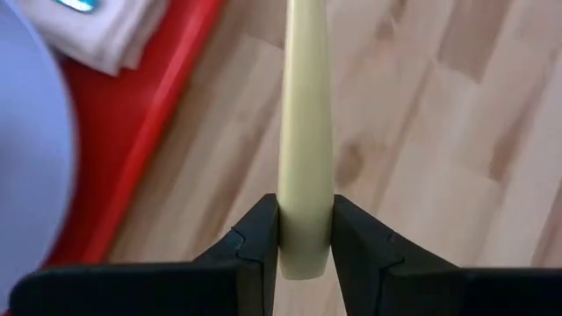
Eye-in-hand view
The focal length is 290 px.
Between the spot at pixel (156, 73) and the spot at pixel (357, 257), what's closest to the camera? The spot at pixel (357, 257).
Between the spot at pixel (385, 239) and the spot at pixel (531, 243), what's closest to the camera? The spot at pixel (385, 239).
What is the true 3D distance from the spot at pixel (37, 55) to the spot at pixel (395, 219)? About 25.7 centimetres.
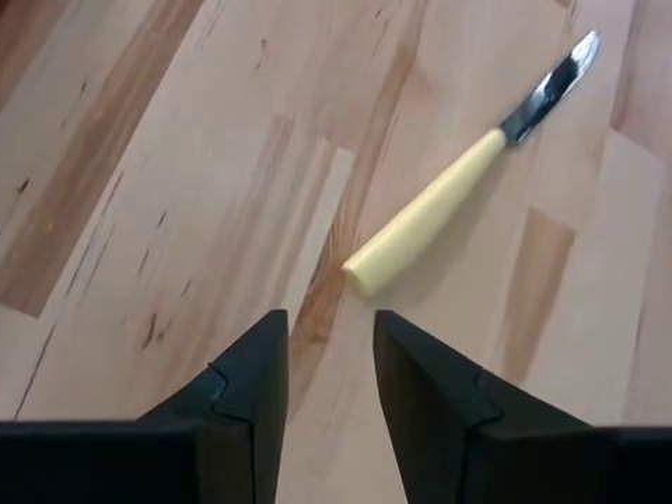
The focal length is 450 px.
Between the spot at pixel (552, 263) and the spot at pixel (353, 191), what's closest to the camera? The spot at pixel (353, 191).
Between the spot at pixel (76, 206) and the spot at pixel (508, 76), what's closest to the camera? The spot at pixel (76, 206).
What is the true 3D distance from the spot at pixel (284, 461) to the spot at pixel (427, 80)? About 18.4 centimetres.
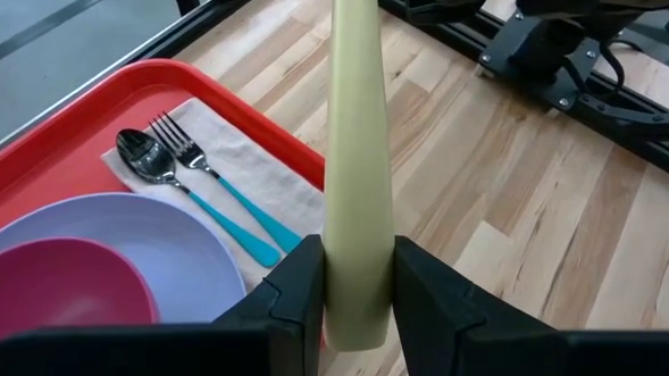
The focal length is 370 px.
Between the spot at pixel (56, 312) and the spot at pixel (421, 114), what's closest to the camera? The spot at pixel (56, 312).
Between the spot at pixel (279, 83) and the spot at pixel (199, 205), what's closest to the camera? The spot at pixel (199, 205).
What is the true 3D distance from the spot at pixel (279, 83) to the spot at pixel (18, 105)? About 146.5 centimetres.
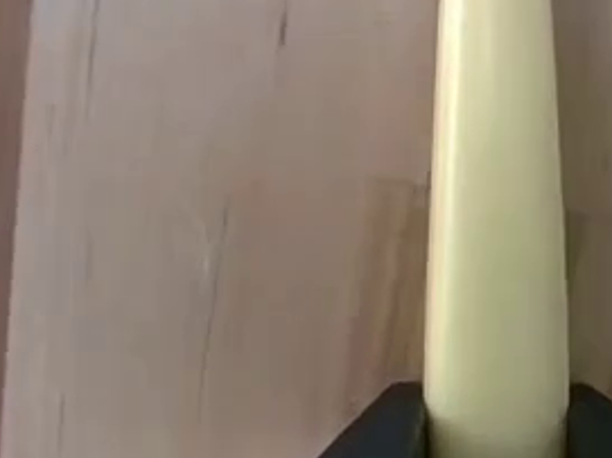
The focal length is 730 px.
Between the spot at pixel (68, 425) and the spot at pixel (497, 339), what's closest to the camera? The spot at pixel (497, 339).
What is the true 3D distance from the spot at pixel (66, 294) to the spot at pixel (434, 179)? About 5.4 centimetres.
